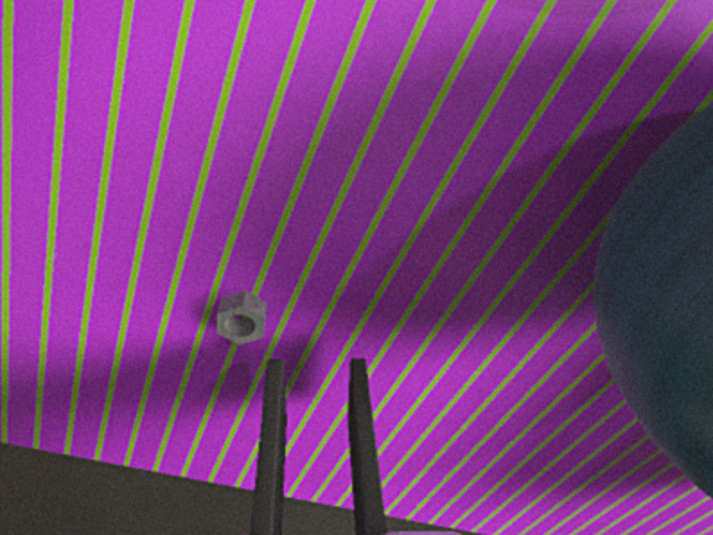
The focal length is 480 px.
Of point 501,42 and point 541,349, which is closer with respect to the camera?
point 501,42

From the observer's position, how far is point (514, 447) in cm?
14.1

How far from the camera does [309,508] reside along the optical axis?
0.417m

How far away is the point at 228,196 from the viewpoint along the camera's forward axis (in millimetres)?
86

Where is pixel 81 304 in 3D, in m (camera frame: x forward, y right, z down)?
(0.100, -0.059, 0.008)

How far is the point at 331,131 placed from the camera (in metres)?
0.080

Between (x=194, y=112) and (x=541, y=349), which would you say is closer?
(x=194, y=112)

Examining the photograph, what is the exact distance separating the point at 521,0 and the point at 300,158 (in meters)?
0.041

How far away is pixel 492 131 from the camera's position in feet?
0.271

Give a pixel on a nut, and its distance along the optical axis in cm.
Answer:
(241, 325), 10.4 cm

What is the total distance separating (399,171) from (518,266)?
0.034 metres

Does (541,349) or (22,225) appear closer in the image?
(22,225)

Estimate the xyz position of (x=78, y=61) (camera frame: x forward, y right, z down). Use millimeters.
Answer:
(70, -43, -32)

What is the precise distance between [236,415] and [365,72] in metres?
0.092

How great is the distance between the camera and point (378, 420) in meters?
0.130

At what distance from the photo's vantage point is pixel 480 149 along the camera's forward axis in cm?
8.4

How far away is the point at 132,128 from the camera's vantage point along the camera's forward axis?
7.7 centimetres

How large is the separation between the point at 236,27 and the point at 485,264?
0.064 metres
